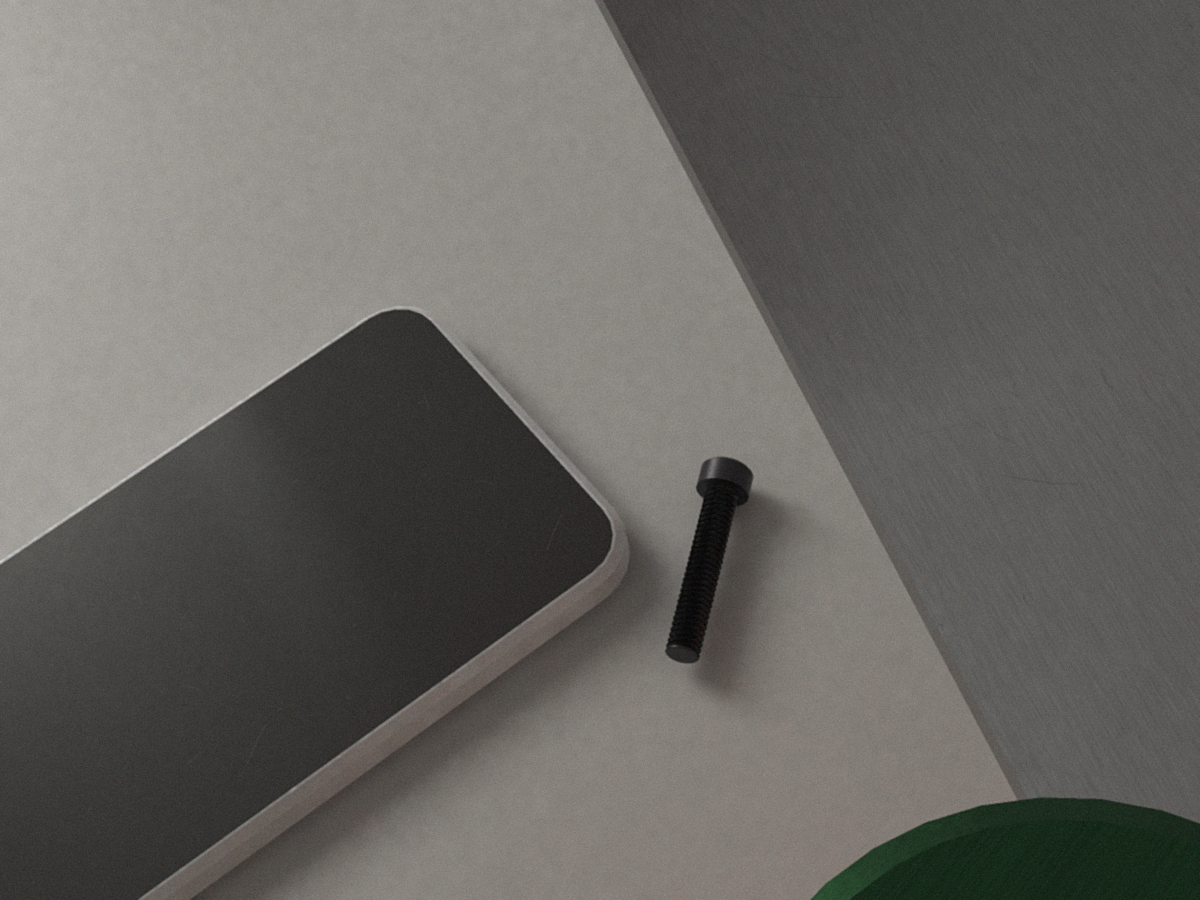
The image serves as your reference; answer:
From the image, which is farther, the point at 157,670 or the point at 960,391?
the point at 960,391

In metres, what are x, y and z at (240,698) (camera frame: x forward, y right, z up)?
(0.351, -0.060, -0.042)

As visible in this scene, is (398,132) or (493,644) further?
(398,132)

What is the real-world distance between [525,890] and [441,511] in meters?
0.069

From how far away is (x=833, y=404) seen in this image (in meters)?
1.497

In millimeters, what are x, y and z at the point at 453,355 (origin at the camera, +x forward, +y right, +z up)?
(383, -27, 17)

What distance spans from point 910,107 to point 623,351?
4.252 feet

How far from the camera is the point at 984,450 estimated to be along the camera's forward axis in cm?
145.7

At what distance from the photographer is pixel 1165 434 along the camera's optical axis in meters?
1.441

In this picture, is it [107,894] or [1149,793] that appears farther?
[1149,793]

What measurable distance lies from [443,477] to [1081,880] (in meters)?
0.192

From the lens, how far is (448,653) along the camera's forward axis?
34.9 centimetres

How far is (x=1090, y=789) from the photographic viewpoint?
1311mm

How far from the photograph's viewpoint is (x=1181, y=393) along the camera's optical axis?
1457mm

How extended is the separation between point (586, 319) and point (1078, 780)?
998mm

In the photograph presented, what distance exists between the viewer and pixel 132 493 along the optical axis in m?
0.378

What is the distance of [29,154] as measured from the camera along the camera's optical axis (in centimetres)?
44.0
